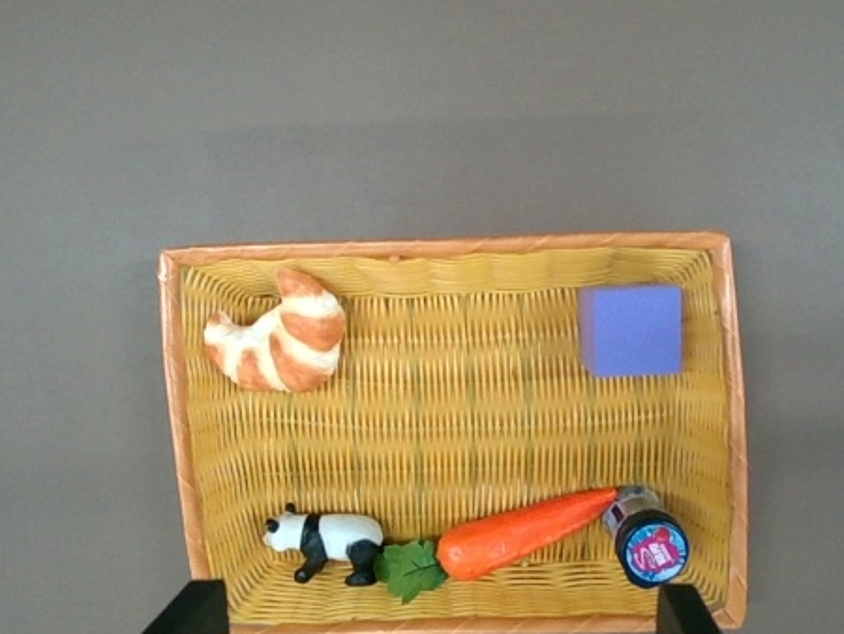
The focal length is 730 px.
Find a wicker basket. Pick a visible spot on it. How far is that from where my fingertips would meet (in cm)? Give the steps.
Where the fingertips would meet: pixel (442, 626), depth ~ 16.4 cm
Wicker basket: pixel (464, 409), depth ~ 56.7 cm
Ahead = object depth - fingertip depth = 56.7 - 16.4 = 40.3 cm
Right of the fingertips ~ -0.8 cm
Down from the fingertips ~ -1.7 cm
Straight-line distance = sqrt(ahead**2 + right**2 + down**2) = sqrt(40.3**2 + (-0.8)**2 + (-1.7)**2) = 40.3 cm
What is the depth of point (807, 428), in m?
0.577
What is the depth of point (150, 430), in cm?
57.1
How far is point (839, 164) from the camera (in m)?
0.559
